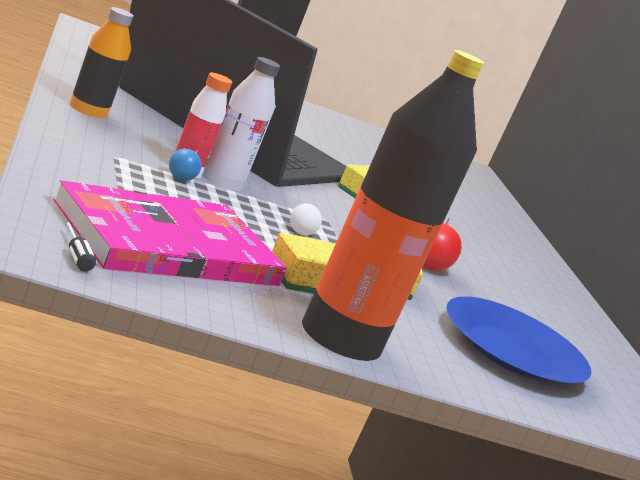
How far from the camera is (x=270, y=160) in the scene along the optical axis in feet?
4.949

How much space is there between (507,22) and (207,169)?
344.1 centimetres

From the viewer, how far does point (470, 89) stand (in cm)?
105.6

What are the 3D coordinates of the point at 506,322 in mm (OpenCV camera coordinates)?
(224, 99, 1360)

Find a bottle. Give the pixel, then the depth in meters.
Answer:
(103,66), 1.456 meters

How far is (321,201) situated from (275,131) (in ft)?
0.390

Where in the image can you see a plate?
[518,341]

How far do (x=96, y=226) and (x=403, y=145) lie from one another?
310 mm

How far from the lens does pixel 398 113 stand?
1.068 m

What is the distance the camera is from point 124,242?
1.097 metres

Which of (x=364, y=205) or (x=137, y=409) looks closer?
(x=364, y=205)

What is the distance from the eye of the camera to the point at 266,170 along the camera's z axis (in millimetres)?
1518

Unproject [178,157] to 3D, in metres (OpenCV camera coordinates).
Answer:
(-0.171, -0.100, 1.369)

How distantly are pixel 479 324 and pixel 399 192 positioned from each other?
0.328m

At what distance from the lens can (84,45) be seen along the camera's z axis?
178.6 centimetres

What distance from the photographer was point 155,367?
94.56 inches

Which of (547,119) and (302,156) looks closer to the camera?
(302,156)

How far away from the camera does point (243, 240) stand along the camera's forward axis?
4.020ft
